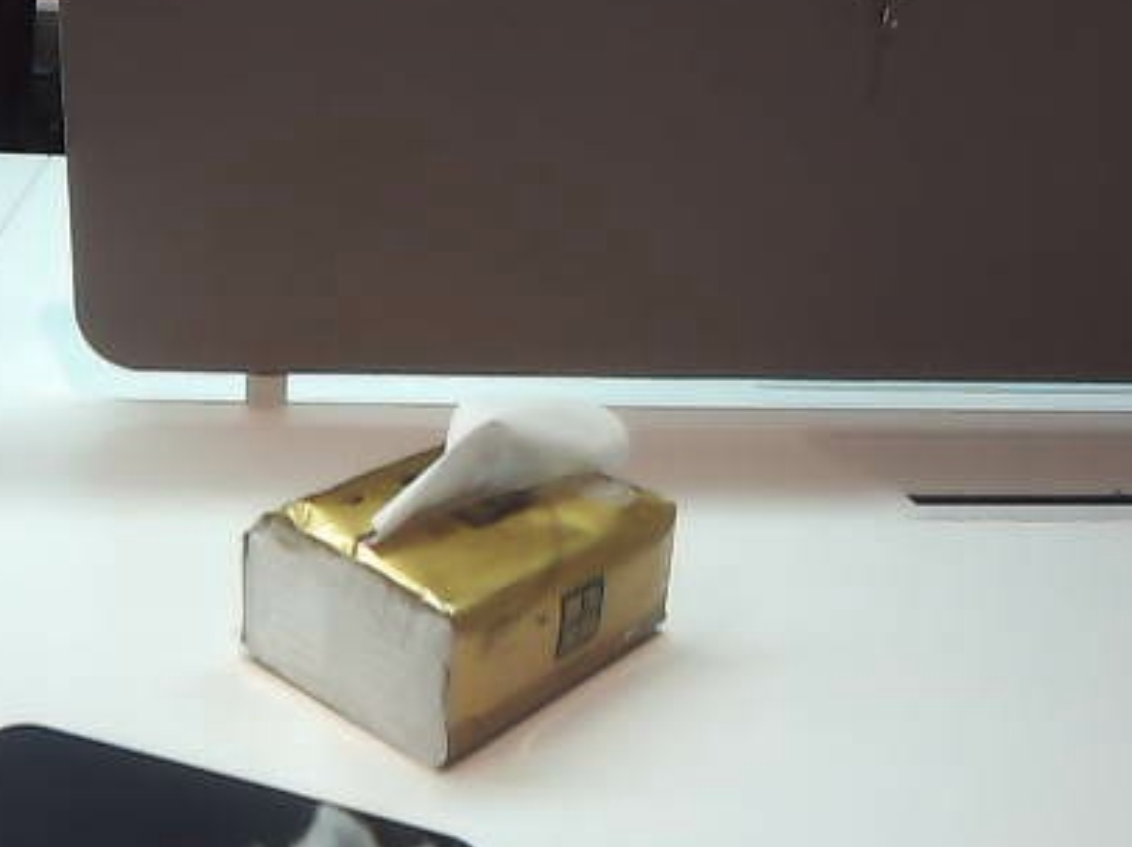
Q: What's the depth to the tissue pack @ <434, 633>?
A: 39.5 cm
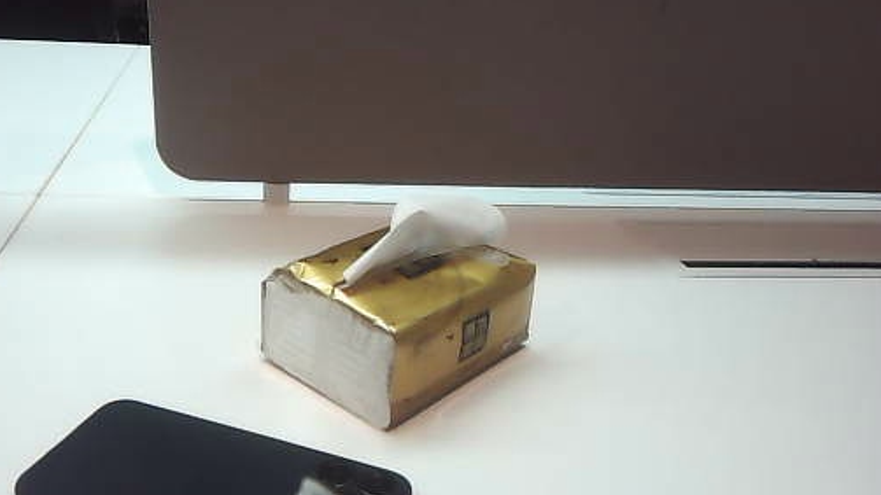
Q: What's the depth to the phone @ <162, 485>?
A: 34.9 cm
